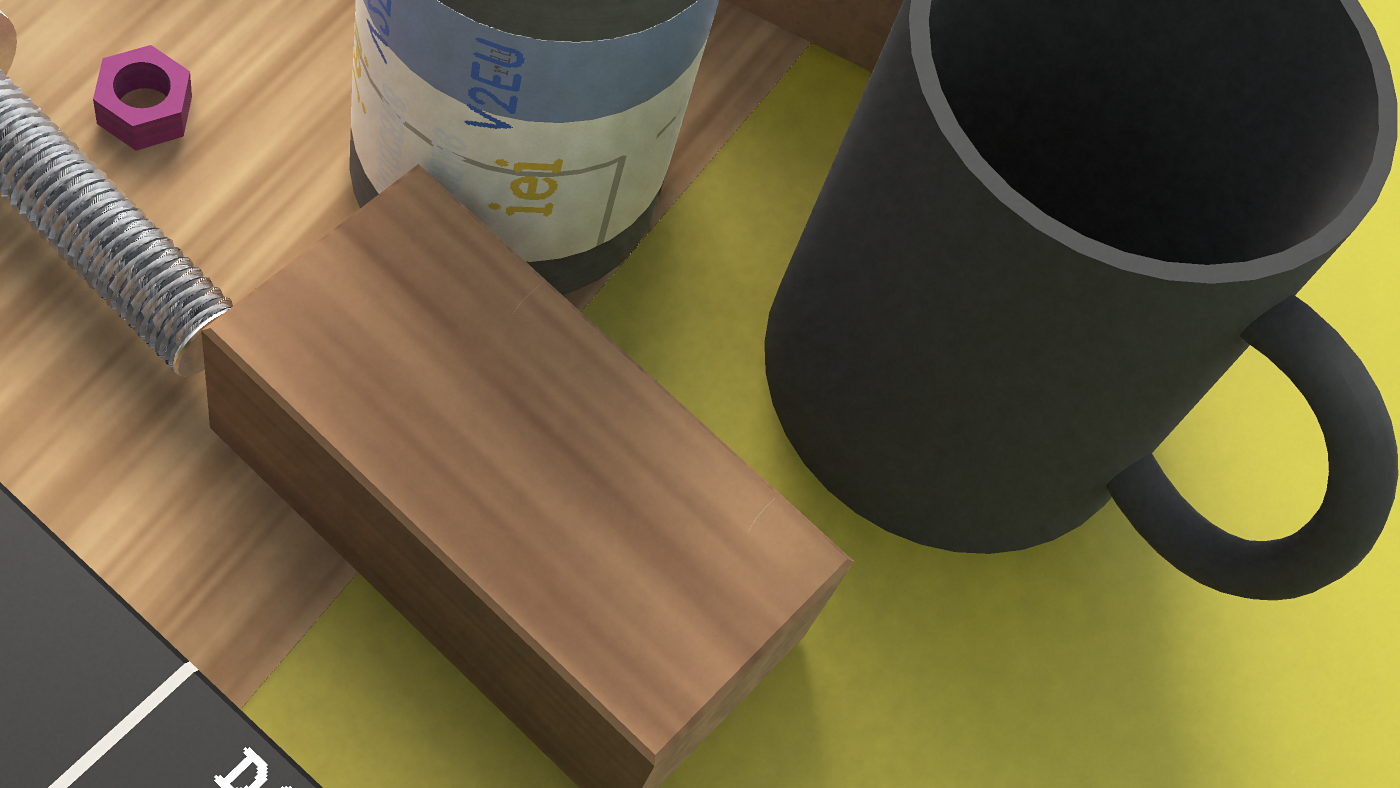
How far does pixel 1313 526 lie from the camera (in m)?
0.312

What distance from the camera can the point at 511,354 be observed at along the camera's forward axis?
0.326 meters

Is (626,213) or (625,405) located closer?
(625,405)

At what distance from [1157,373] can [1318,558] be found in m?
0.040

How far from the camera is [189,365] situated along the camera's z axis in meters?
0.342

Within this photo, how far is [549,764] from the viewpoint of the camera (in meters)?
0.336

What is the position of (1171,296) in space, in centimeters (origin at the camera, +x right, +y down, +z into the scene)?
(6.7, -1.4, 28.2)

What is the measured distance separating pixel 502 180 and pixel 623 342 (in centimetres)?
5.0

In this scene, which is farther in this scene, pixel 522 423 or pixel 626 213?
pixel 626 213

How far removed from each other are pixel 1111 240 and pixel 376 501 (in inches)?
6.12

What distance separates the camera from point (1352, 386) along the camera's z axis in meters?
0.292

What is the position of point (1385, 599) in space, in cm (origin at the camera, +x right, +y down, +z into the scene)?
(13.0, 3.9, 38.0)

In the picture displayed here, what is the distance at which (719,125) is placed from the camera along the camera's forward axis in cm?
40.0

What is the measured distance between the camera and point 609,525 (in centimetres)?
31.5

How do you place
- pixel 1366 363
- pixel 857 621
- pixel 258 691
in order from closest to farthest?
pixel 258 691
pixel 857 621
pixel 1366 363

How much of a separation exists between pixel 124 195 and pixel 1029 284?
0.162 metres

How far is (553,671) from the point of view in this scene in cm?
30.5

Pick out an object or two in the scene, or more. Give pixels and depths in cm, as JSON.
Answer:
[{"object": "mug", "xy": [1058, 336], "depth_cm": 29.6}]
